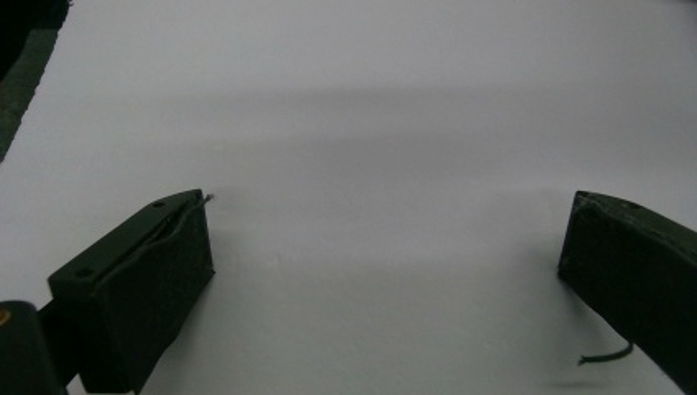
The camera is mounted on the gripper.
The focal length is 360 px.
the spot at (x=663, y=83) depth from viewpoint: 12cm
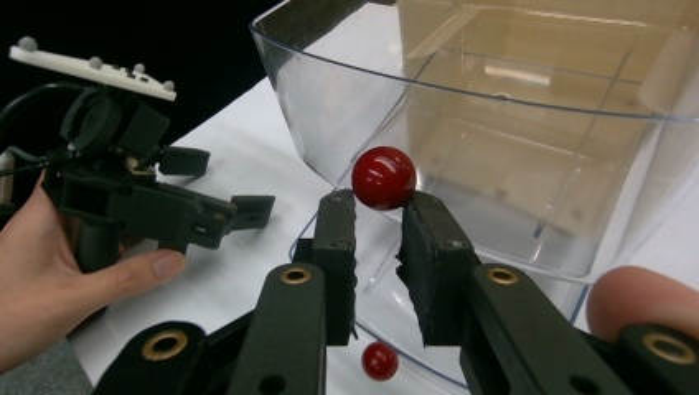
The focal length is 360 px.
the spot at (x=109, y=265) depth from viewpoint: 23cm
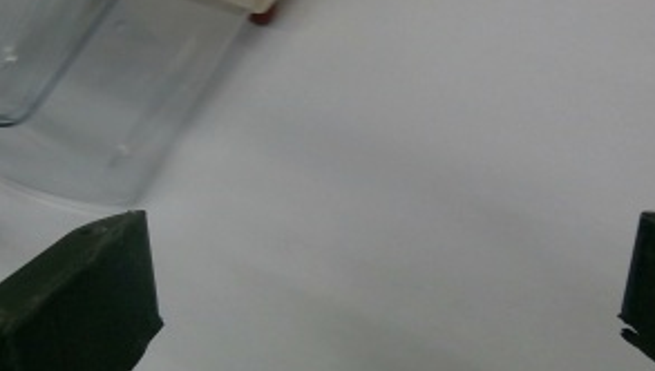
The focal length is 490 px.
the spot at (x=25, y=233) depth from viewpoint: 19cm
